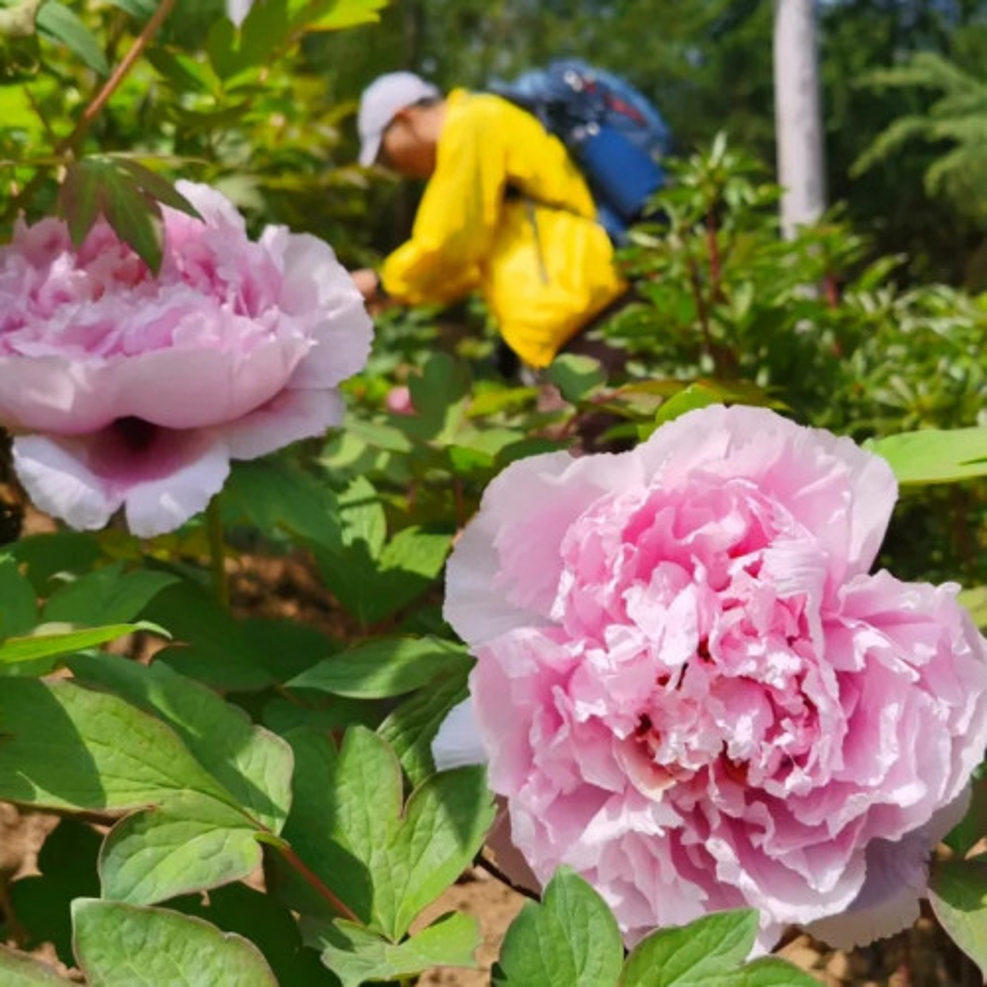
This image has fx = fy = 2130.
- Looking at this photo, what's the depth of the yellow jacket? Use a full sentence.
- The camera depth at the yellow jacket is 4.95 m.
- What is the Euclidean distance between point x=152, y=472 and the yellow jacket at pixel x=508, y=229? Use a full sentence.
- The straight-line distance between point x=152, y=472 and the yellow jacket at pixel x=508, y=229 is 2.86 m.
- Checking: how far is point x=760, y=486 from my camera right now? Use a full sentence.
- From the look of it, point x=760, y=486 is 2.00 m from the camera.
- How far away from the viewer does point x=208, y=735 sit? Use a full sentence.
- From the lens, point x=208, y=735 is about 2.02 m away.
- Say whether point x=950, y=772 is located less than 1 m from the camera that shot this.
- no
- Give the 3D distance separating point x=950, y=772 and point x=760, y=486. Use a full sentence.
- A string stretched from point x=950, y=772 to point x=760, y=486 would measure 0.32 m.
- Camera distance of point x=152, y=472? Use a full sentence.
- In this image, the depth of point x=152, y=472 is roughly 2.18 m.
